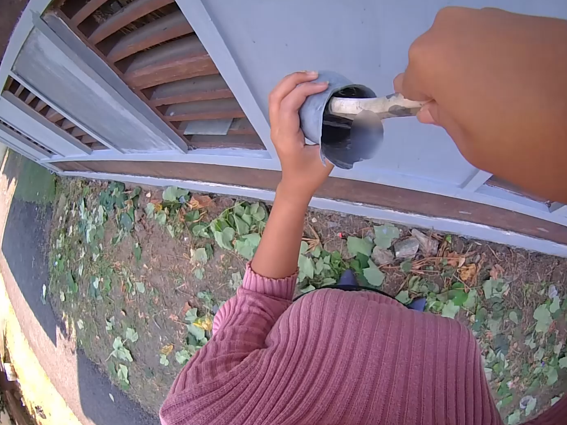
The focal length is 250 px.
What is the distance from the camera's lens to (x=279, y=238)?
309 mm

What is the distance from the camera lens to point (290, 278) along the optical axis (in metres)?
0.342

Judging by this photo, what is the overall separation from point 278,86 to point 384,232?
3.791 feet

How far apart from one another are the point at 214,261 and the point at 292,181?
1.281 m

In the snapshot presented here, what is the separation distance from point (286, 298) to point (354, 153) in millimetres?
231

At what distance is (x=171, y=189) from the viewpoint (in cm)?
148.7

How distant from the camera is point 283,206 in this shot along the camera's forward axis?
0.291 metres

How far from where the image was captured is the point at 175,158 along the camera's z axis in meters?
1.008

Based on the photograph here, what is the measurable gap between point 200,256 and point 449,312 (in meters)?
1.473

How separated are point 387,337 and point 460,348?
82 millimetres

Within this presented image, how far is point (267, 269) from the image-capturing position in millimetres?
325

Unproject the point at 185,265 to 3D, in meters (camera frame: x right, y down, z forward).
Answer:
(-0.614, 0.322, 1.456)

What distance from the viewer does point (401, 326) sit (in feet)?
0.696

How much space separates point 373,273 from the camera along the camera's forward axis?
1185 millimetres

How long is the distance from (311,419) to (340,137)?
0.237 meters

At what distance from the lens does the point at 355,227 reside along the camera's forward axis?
1241 millimetres

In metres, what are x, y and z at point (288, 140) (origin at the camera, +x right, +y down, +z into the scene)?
(0.004, -0.064, 0.217)

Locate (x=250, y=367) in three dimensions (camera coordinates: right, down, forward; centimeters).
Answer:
(-2.9, 12.8, 18.1)
